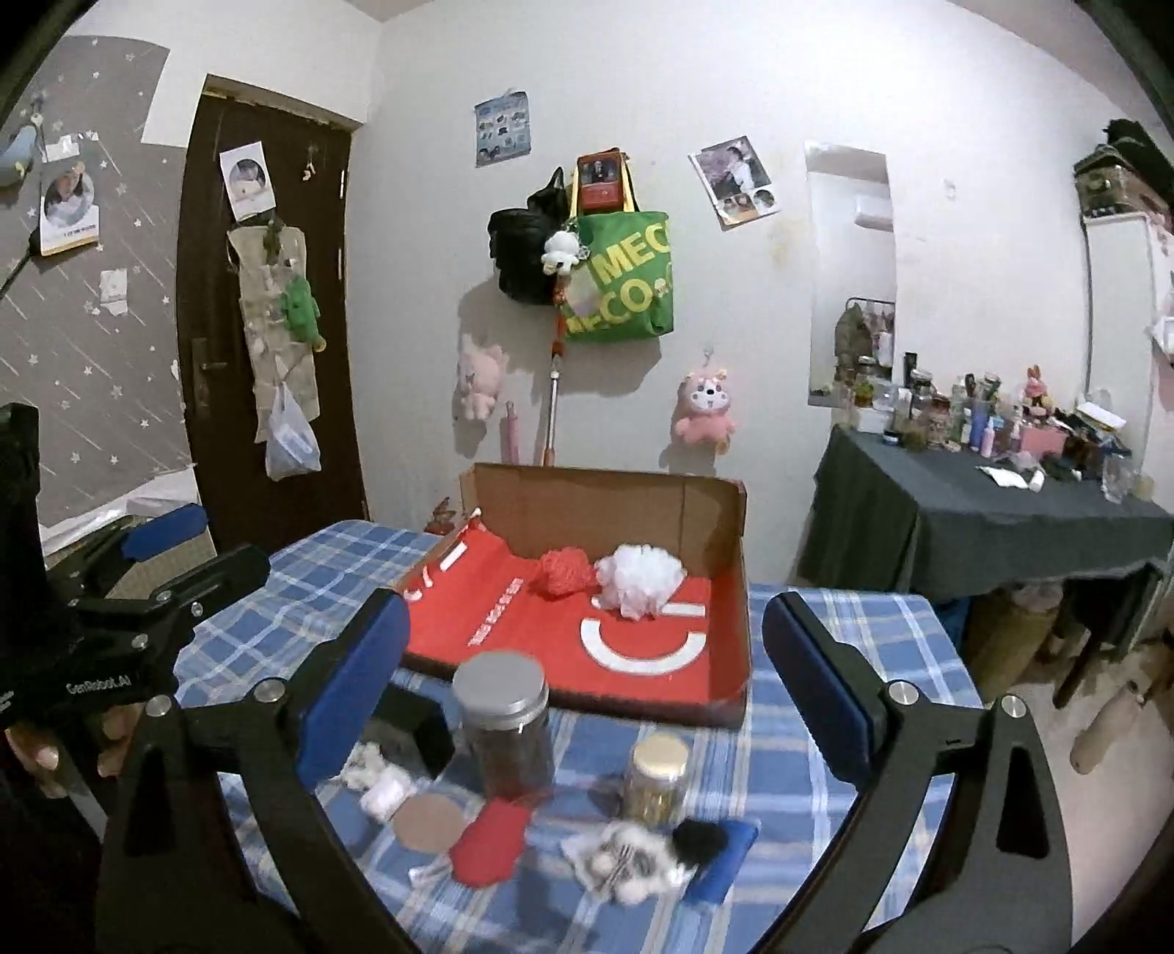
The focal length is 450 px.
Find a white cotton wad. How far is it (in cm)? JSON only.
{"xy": [637, 577], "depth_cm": 48.6}
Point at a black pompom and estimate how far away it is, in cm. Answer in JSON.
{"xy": [698, 842], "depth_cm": 20.4}
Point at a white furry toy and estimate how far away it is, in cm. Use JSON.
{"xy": [564, 253], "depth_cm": 113.4}
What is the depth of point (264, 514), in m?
1.310
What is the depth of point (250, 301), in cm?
113.1
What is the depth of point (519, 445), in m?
1.607
